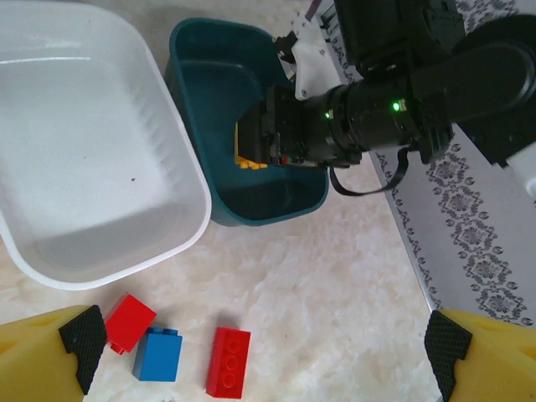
* **tool tip to the dark teal oval plastic bin at (210, 93) (centimeters):** 38.2
* **tool tip to the white oval plastic bin at (180, 163) (centimeters):** 26.1
